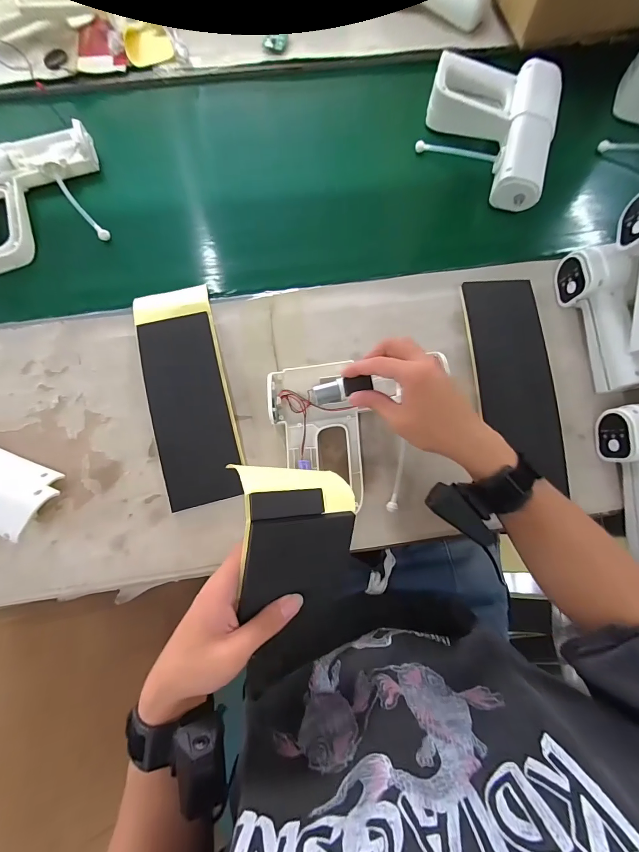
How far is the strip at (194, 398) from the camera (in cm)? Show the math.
Edge pixels: (167, 292), (212, 503)
Real size ≈ 26.8 cm
Size in pixels = √((212 − 167)² + (503 − 292)²) = 216 px
Focal length ≈ 360 px
Distance = focal length × real size / size in pixels = 360 × 26.8 / 216 = 44.7 cm
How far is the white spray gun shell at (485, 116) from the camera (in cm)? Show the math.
Edge pixels: (493, 66), (493, 208)
Real size ≈ 20.4 cm
Size in pixels = 208 − 66 = 142 px
Distance = focal length × real size / size in pixels = 360 × 20.4 / 142 = 51.7 cm
